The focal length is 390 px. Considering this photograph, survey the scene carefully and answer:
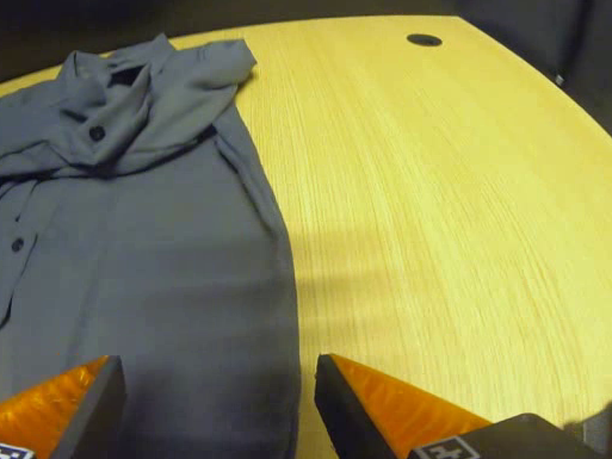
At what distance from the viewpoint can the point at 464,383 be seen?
19.4cm

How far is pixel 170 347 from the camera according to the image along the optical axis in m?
0.210

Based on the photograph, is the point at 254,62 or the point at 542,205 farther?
the point at 254,62

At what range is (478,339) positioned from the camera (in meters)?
0.212

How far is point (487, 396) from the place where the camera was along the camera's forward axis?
0.186m

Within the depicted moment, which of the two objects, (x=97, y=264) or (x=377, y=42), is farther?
(x=377, y=42)

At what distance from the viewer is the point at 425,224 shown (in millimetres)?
277

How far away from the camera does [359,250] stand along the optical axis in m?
0.262

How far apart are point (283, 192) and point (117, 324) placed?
0.172 metres

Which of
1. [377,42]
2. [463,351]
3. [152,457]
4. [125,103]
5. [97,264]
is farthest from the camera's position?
[377,42]

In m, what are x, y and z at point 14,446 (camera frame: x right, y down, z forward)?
(-0.071, 0.070, 0.064)

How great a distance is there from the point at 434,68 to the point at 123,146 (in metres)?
0.406

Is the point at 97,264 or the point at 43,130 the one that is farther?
the point at 43,130

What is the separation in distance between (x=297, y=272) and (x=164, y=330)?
96mm

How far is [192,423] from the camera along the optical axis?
177 mm

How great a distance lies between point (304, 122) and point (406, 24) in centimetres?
38.6

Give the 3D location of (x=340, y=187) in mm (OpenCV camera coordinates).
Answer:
(29, -38, 310)

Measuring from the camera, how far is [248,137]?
34.6cm

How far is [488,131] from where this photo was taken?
35.7 centimetres

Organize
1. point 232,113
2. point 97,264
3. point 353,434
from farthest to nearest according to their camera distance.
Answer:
point 232,113 → point 97,264 → point 353,434

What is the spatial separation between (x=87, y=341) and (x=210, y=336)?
8.3 centimetres

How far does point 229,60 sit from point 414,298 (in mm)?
374

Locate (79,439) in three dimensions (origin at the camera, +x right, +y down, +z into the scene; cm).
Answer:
(-5.8, 7.0, 7.9)
